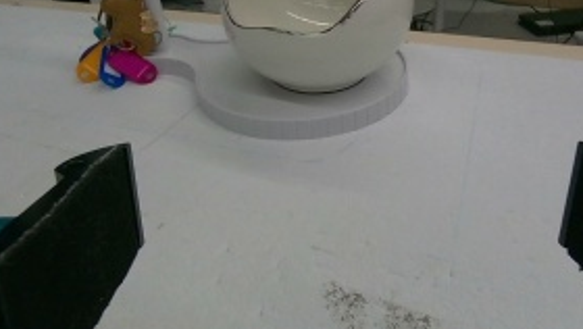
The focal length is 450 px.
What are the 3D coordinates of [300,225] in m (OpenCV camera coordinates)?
(0.005, 0.032, 0.239)

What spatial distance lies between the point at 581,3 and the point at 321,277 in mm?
2391

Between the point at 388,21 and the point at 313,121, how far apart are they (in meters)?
0.079

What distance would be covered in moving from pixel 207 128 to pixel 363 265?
0.160 meters

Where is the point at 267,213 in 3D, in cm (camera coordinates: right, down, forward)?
(-1.3, 2.6, 24.8)

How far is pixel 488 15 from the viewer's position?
7.092ft

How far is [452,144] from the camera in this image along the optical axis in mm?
284

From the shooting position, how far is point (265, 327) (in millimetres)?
193

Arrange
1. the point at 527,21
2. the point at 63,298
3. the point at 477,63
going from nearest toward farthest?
the point at 63,298 → the point at 477,63 → the point at 527,21

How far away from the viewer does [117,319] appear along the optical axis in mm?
202

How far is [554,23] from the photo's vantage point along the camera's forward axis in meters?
1.926

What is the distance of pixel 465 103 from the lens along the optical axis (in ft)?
1.062

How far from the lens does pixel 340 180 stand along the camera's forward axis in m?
0.266

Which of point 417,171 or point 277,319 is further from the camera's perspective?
point 417,171

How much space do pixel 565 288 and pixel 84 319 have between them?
7.78 inches

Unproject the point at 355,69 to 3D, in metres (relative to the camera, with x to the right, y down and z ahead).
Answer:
(0.041, -0.061, 0.290)

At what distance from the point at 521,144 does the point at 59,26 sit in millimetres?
503

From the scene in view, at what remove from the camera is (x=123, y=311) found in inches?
8.09

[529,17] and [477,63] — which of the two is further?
[529,17]

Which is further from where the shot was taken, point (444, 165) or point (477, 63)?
point (477, 63)

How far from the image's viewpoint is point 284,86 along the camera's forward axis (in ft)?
1.053

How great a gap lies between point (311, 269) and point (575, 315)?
113 millimetres

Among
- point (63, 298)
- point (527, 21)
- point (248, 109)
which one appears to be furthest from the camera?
point (527, 21)
